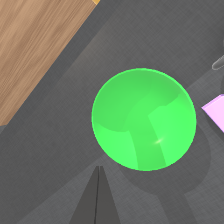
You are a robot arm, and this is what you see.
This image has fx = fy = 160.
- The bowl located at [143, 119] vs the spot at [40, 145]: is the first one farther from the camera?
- no
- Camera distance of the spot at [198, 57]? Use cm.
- 28.7 cm
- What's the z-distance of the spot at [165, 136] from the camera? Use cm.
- 31.4 cm
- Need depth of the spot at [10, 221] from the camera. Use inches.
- 21.2 in
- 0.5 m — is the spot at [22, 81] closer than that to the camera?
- no
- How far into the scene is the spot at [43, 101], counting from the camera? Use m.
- 0.418 m
